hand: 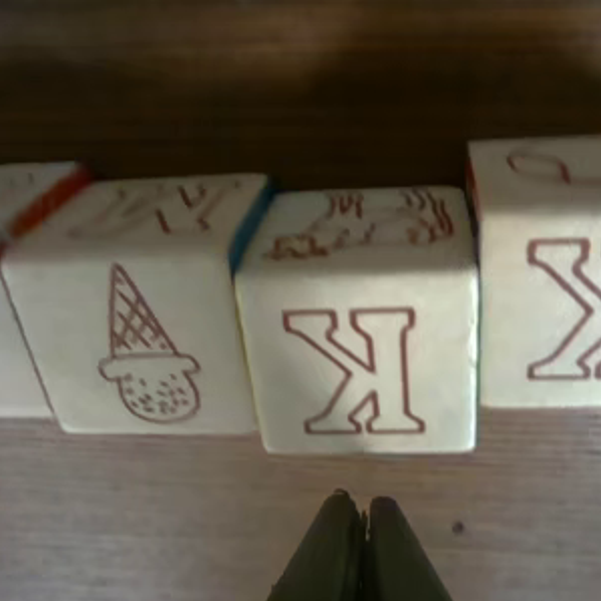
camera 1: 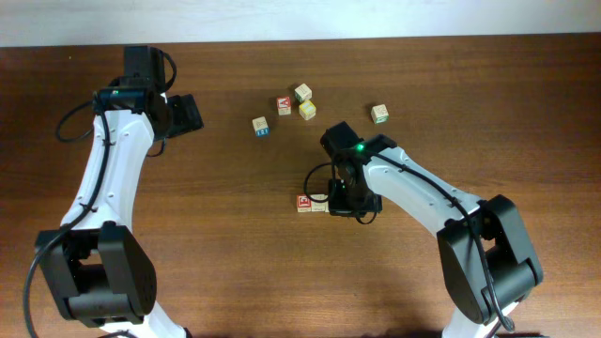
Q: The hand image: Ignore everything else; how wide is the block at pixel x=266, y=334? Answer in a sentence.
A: The estimated width of the block at pixel x=266, y=334 is 30 mm.
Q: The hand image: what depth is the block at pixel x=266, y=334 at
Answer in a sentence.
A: Seen from the camera, the block at pixel x=266, y=334 lies at a depth of 84 mm.
